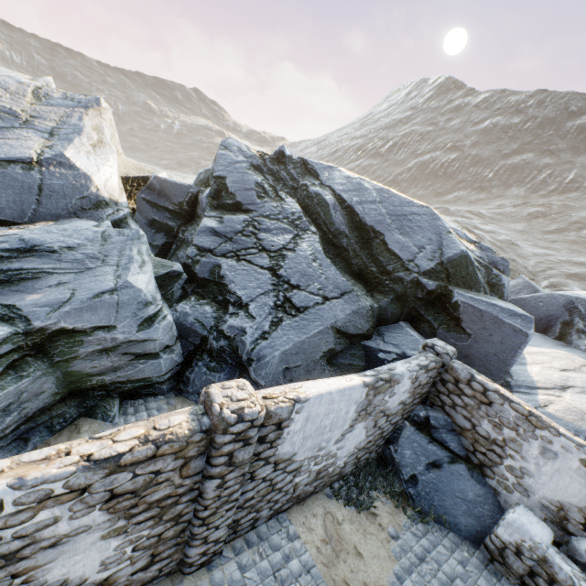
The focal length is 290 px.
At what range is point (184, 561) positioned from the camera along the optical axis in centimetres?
453

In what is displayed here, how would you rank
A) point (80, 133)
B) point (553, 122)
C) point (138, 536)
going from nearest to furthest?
1. point (138, 536)
2. point (80, 133)
3. point (553, 122)

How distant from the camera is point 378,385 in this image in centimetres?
589

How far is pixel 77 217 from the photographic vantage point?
9.49m

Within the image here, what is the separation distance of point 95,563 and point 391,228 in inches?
442

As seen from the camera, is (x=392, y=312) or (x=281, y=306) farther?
(x=392, y=312)

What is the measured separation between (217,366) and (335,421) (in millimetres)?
3706

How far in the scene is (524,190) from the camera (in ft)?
193

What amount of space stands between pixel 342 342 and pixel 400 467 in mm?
3361

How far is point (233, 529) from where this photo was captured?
5062mm

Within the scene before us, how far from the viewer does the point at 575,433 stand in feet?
23.2

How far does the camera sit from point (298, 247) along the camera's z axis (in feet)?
32.0

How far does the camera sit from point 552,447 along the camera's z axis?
600cm

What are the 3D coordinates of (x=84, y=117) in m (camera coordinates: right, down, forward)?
(-8.55, -7.20, 12.03)

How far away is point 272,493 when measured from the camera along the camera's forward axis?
5.30 metres

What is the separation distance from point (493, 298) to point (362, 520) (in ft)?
29.2

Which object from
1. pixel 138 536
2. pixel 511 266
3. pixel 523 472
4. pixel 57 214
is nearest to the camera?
pixel 138 536

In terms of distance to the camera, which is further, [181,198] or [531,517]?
[181,198]

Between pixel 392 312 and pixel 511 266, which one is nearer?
pixel 392 312

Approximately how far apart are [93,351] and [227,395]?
407cm

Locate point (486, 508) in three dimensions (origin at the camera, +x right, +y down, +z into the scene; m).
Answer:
(4.40, 4.90, 6.66)

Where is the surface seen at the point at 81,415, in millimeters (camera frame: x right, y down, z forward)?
(-4787, 2761, 6617)

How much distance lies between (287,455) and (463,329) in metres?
7.12
